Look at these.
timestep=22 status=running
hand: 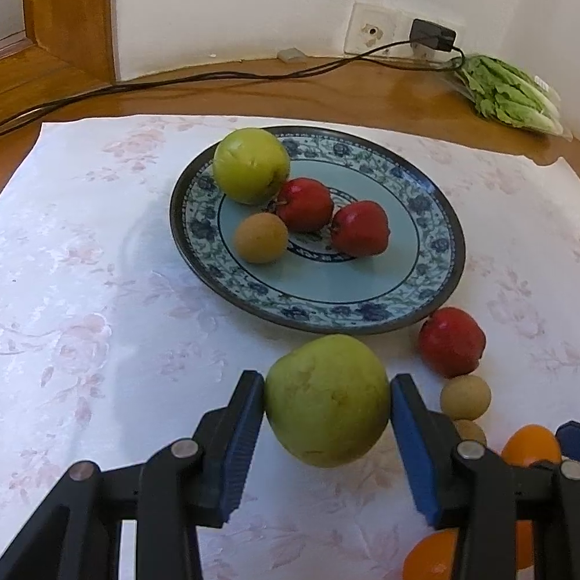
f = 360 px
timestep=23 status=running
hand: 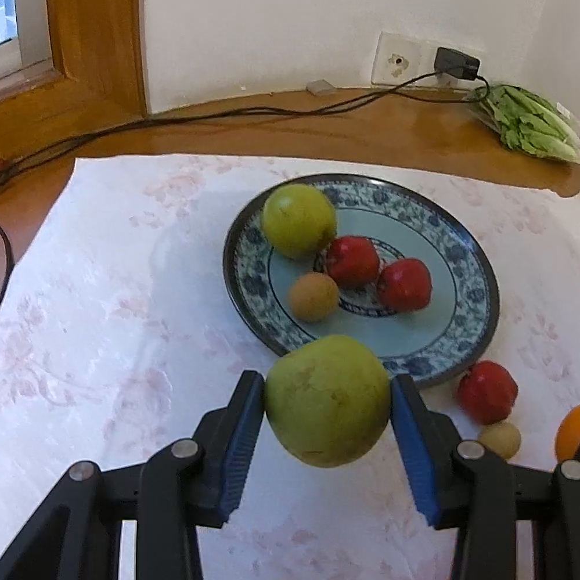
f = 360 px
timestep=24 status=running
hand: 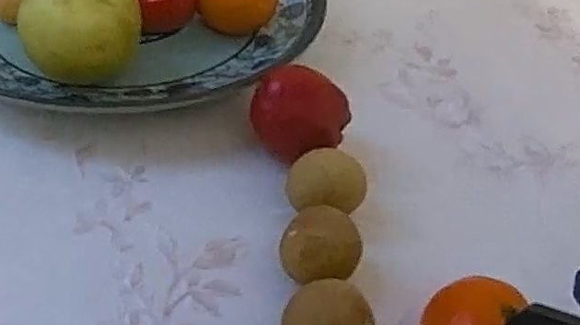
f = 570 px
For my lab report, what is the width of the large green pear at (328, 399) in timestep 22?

4.1 centimetres

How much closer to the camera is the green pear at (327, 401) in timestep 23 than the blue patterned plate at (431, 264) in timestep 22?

10.2 centimetres

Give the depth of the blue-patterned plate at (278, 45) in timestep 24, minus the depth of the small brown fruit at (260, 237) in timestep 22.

4.5 centimetres

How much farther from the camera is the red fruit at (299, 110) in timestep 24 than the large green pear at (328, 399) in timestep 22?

7.4 centimetres

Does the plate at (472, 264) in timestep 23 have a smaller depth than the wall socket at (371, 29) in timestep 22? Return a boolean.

True

